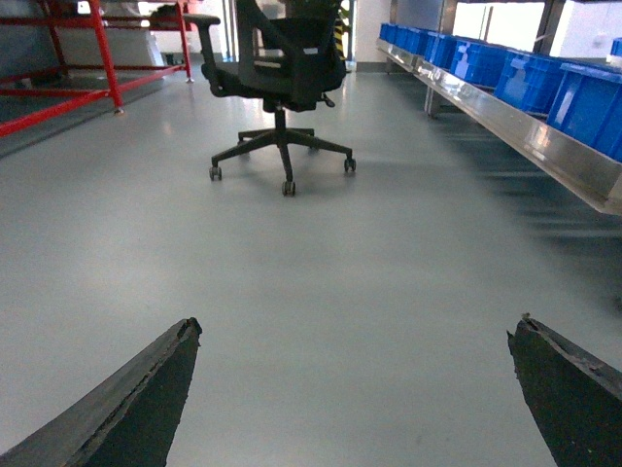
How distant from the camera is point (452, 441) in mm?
680

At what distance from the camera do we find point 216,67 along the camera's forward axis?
153.9cm

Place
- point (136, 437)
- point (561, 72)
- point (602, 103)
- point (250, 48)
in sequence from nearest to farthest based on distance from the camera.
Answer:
1. point (136, 437)
2. point (602, 103)
3. point (561, 72)
4. point (250, 48)

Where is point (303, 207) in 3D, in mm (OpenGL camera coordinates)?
(-55, 128, -1462)

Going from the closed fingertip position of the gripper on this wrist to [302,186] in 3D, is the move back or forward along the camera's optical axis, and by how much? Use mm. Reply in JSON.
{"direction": "forward", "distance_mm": 1537}

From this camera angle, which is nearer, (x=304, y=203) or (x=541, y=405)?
(x=541, y=405)

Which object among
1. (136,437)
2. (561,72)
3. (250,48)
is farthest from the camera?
(250,48)

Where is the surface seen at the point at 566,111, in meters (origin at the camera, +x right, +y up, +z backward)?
(0.660, 0.347, -1.028)

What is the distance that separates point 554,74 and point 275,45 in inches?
35.88

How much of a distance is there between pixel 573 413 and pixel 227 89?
1.64 metres

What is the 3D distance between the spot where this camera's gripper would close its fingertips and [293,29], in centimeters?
153.5

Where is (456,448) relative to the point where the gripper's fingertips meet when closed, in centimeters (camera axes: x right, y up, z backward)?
(23.0, -33.5, -56.9)

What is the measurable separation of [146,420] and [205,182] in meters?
1.68

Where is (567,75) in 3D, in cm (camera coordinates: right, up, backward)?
(66.7, 44.6, -103.5)

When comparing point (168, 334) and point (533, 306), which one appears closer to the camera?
point (168, 334)

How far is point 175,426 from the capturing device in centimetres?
9.1

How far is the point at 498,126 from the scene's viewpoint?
1320 millimetres

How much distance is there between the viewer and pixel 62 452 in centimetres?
6.1

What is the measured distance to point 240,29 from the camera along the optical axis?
139.4cm

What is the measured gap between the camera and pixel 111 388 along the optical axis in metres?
0.07

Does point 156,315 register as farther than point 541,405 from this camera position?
Yes

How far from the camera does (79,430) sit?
66 mm

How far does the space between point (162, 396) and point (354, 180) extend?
1652mm

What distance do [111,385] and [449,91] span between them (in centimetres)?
199.9

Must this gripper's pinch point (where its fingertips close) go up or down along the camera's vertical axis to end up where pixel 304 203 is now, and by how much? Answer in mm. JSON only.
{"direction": "up", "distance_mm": 168}

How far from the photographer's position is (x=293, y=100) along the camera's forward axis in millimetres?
1476

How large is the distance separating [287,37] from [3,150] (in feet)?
5.46
